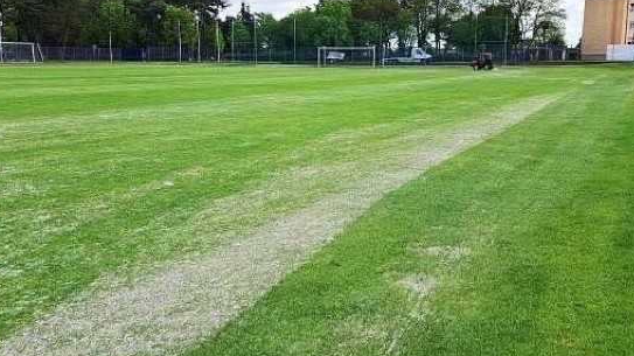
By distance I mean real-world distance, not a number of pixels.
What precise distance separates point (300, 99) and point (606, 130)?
9583 mm

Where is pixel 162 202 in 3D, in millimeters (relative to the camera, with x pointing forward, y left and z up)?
(6622, 1553, -245)

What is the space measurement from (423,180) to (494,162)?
169 centimetres

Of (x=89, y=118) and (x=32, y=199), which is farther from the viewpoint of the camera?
(x=89, y=118)

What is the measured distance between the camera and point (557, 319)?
150 inches

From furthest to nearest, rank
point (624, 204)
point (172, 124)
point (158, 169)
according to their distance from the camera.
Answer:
point (172, 124) → point (158, 169) → point (624, 204)

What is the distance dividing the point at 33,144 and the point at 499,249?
7.85 metres

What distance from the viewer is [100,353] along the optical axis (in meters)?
3.49

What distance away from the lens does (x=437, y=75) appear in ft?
144

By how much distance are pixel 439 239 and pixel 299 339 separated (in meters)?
2.18

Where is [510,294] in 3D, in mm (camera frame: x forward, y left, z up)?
(4208, -1259, -756)

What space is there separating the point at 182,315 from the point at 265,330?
1.85 ft

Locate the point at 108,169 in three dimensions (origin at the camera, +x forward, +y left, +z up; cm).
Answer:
(823, 261, 11)

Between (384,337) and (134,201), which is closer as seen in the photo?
(384,337)

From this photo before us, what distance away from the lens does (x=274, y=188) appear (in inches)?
291

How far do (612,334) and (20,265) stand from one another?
12.9 ft

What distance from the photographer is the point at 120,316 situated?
3.93 metres

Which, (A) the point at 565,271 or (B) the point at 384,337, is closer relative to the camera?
(B) the point at 384,337

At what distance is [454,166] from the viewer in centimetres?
874

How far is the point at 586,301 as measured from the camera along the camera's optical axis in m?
4.06

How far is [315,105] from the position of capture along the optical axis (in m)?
17.9

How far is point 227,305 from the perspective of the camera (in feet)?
13.4

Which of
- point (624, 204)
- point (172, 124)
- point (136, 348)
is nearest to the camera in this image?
point (136, 348)
